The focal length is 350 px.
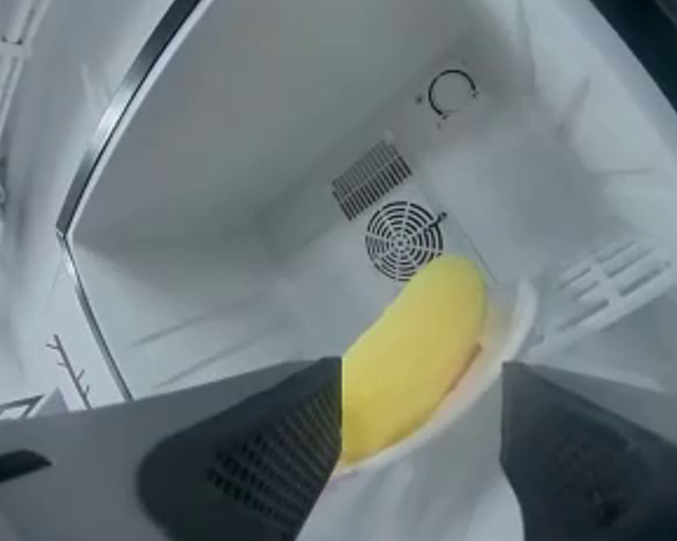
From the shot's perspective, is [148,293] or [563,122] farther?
[148,293]

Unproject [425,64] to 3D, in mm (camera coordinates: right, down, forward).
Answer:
(74, -190, 284)

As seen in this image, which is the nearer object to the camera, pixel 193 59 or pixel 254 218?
pixel 193 59

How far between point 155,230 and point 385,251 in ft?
0.747

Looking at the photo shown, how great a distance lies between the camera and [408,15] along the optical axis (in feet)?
0.692

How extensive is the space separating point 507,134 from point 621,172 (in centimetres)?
16.1

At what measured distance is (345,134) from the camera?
13.78 inches

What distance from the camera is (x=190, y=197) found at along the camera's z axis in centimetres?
33.4

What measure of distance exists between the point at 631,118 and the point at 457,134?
0.223 metres

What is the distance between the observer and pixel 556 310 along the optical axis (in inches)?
6.66

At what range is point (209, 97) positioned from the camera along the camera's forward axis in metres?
0.218

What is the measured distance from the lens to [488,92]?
0.874ft

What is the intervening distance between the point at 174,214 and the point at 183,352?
12.9cm

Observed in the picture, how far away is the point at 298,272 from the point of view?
42.8cm

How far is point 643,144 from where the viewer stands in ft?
0.284

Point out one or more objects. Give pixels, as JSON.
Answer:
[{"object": "white plate", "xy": [507, 314]}]

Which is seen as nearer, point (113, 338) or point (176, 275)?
point (113, 338)

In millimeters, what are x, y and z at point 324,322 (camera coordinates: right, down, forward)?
(-17, 60, 426)
